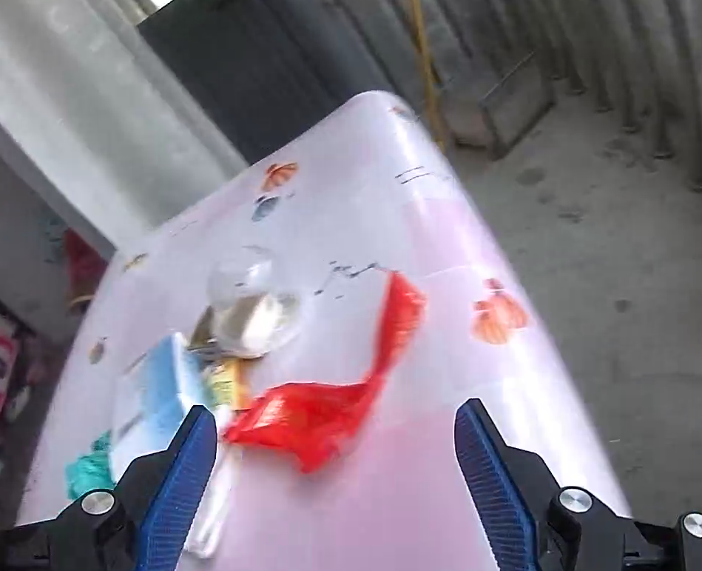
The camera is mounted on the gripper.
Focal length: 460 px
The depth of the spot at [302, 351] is 33.7 centimeters.
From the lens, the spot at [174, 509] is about 8.0 centimeters away.
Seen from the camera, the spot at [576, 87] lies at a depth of 120.9 centimeters.
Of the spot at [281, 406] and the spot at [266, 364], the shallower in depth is the spot at [281, 406].
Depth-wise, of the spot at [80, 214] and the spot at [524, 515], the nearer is the spot at [524, 515].
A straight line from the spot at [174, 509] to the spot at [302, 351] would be 25.6 centimeters long.
